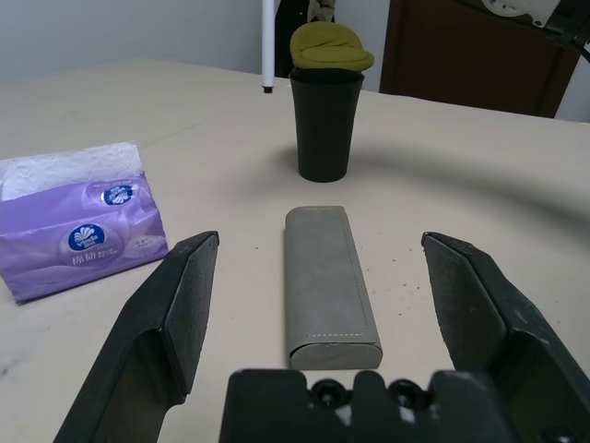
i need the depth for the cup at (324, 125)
0.389 meters
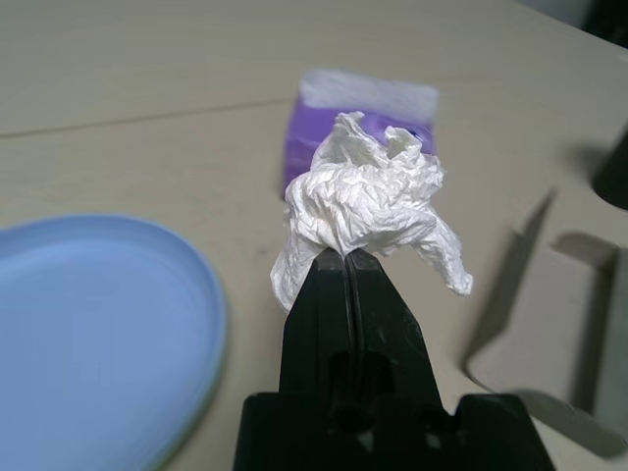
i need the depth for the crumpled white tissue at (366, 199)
0.122 meters
